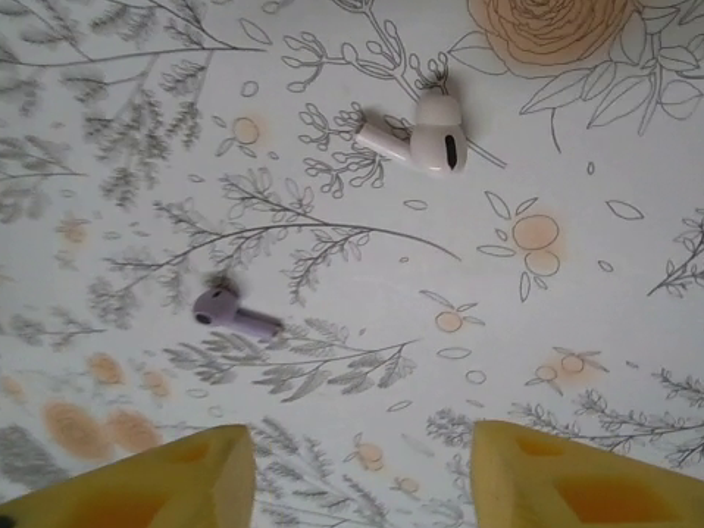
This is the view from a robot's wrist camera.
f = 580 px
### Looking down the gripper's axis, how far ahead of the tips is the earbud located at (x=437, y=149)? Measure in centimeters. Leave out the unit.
7.8

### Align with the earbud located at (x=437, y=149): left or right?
right

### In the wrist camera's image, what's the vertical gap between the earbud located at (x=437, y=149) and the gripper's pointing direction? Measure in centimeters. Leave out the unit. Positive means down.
-2.6

